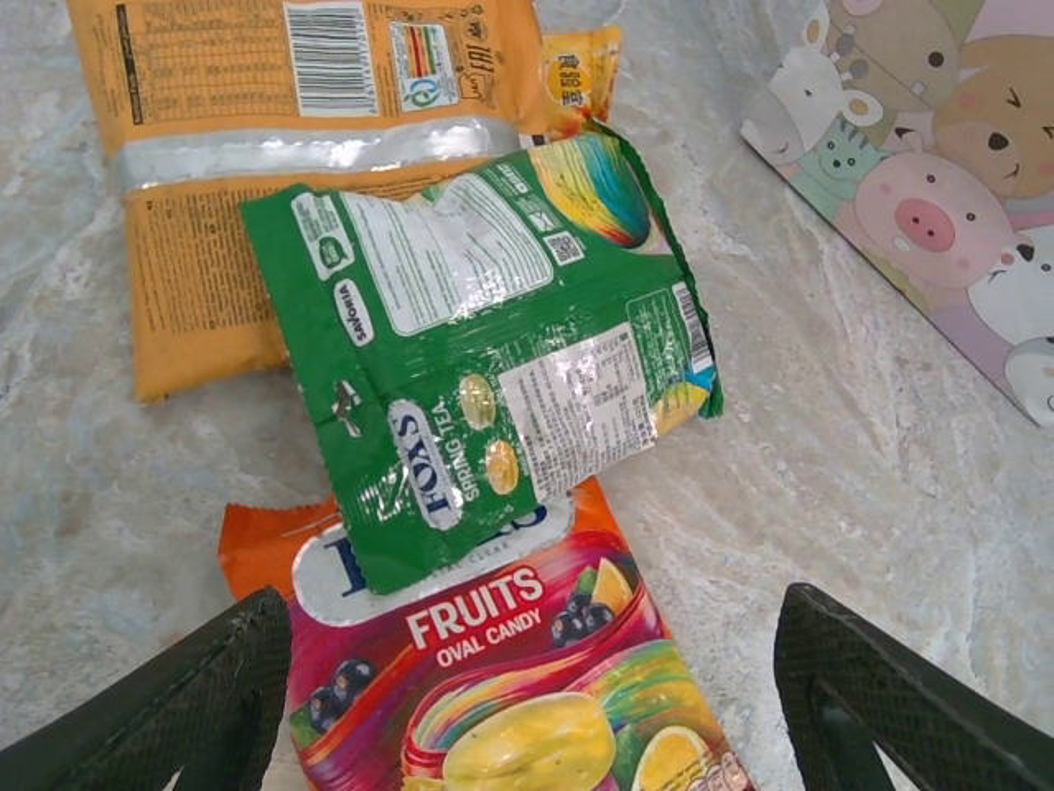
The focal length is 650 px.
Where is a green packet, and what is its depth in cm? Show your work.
Location: (496, 333)
Opposite edges: (446, 183), (551, 497)
Size in pixels = sqrt((551 - 446)**2 + (497 - 183)**2) = 331 px
Actual size ~ 11.8 cm
Depth = focal length * actual size / size in pixels = 650 * 11.8 / 331 = 23.2 cm
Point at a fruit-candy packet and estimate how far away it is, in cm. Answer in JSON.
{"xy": [524, 668], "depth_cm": 19.8}
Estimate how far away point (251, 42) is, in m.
0.232
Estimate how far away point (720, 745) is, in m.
0.211
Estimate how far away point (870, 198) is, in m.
0.305
